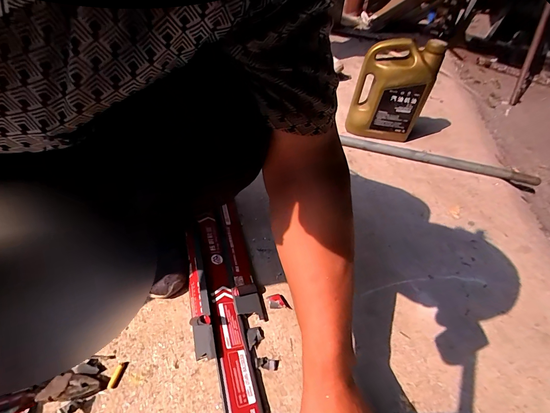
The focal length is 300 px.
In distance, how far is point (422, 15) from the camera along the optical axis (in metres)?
1.593

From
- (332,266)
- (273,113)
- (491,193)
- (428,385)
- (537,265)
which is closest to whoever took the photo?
(273,113)

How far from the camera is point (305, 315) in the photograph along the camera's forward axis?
0.307 meters

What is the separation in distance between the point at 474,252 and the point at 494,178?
279 millimetres

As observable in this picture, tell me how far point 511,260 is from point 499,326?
18.3cm

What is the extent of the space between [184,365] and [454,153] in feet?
2.724

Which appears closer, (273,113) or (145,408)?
(273,113)

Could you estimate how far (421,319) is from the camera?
1.689 ft

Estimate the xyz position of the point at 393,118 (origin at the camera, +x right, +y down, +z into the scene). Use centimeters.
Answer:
(33.1, -24.6, 82.9)

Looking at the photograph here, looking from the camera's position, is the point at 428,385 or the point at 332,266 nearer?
the point at 332,266

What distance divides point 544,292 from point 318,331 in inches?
21.42

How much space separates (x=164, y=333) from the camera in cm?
46.3

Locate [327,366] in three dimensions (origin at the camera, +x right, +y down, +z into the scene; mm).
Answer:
(51, 156, 288)

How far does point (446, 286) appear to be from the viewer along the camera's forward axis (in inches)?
22.17

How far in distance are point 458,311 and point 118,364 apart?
22.22 inches

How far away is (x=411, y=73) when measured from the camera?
75.0 centimetres

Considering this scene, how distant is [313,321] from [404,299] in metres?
0.306

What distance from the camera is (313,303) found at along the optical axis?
30.3cm

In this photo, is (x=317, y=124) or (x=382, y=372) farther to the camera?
(x=382, y=372)

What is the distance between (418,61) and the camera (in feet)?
2.423

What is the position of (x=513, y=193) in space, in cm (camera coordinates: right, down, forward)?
(61.9, -3.4, 76.9)

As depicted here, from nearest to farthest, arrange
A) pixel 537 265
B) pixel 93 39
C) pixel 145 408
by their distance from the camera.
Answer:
pixel 93 39
pixel 145 408
pixel 537 265

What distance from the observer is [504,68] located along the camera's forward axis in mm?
1338
